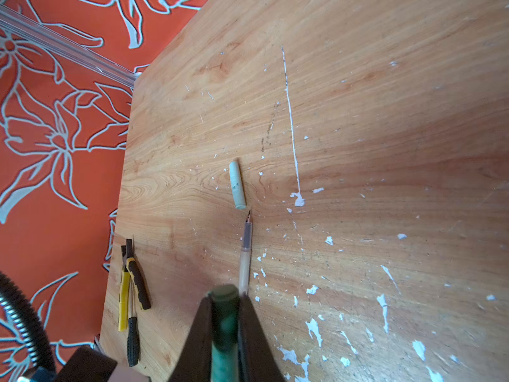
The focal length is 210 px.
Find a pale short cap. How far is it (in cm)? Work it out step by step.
Pixel: (238, 185)
Edges: (232, 161), (241, 209)
Size in pixels = √((241 − 232)² + (209 − 161)²) = 49 px
True size ≈ 6.0 cm
Depth = focal length × true size / size in pixels = 210 × 6.0 / 49 = 25.7 cm
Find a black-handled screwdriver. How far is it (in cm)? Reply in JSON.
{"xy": [132, 344], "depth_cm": 40.0}
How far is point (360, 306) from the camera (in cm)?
16.4
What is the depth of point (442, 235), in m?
0.138
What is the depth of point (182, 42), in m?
0.466
